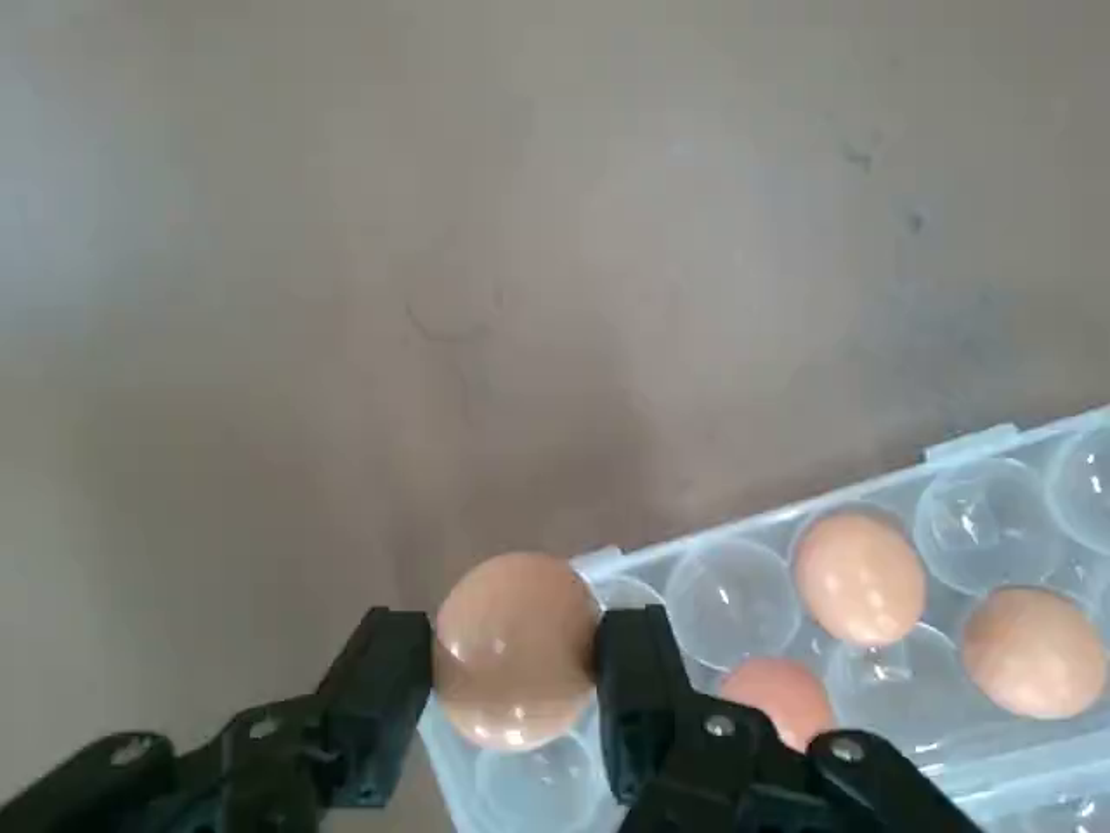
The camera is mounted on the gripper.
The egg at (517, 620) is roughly 3.0 centimetres across.
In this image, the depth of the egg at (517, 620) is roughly 12.8 centimetres.
